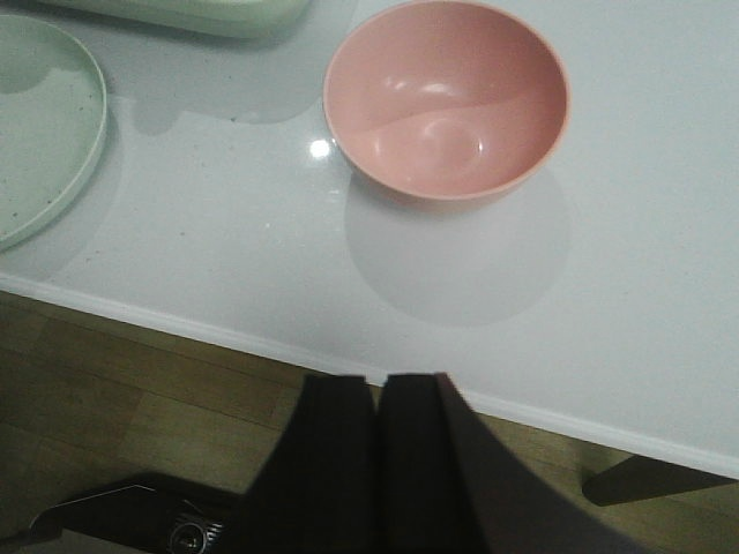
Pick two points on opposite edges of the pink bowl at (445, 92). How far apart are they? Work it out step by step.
Real span ≈ 13.4 cm
Edges: (323, 99), (567, 99)
Apparent span = 567 − 323 = 244 px
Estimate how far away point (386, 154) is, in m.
0.36
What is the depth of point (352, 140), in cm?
33.7
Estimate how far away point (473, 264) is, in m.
0.34
